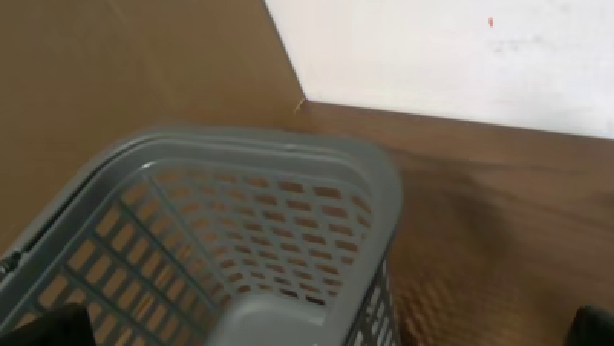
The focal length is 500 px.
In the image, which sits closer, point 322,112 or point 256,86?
point 256,86

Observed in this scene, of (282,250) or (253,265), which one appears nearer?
(282,250)

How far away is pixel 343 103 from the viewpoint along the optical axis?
2.791 ft

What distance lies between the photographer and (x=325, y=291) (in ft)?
1.707

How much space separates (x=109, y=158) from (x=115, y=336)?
0.548 feet

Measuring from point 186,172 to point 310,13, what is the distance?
377 mm

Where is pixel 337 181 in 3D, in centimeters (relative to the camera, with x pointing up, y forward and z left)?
(-0.6, 36.8, -2.3)

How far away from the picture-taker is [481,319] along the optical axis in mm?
526

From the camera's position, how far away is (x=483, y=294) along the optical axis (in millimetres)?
543

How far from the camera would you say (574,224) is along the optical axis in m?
0.560

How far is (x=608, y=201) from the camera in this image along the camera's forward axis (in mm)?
565

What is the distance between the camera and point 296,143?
378 millimetres

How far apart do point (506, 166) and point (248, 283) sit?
364 mm

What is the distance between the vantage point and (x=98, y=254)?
0.448m

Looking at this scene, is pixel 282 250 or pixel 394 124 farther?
pixel 394 124

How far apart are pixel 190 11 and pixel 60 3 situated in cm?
17.3

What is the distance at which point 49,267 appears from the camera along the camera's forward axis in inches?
16.18

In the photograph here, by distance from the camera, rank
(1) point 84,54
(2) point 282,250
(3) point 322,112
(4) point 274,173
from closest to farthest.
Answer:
(4) point 274,173 → (2) point 282,250 → (1) point 84,54 → (3) point 322,112

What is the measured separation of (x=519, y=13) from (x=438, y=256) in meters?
0.301

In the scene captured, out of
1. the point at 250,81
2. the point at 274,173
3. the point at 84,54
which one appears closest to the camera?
the point at 274,173

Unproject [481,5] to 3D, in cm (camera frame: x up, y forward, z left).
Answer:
(20.1, 58.0, -20.9)

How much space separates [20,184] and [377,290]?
0.400 metres

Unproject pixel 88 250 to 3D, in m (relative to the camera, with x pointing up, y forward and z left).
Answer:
(-0.071, 0.470, 0.203)
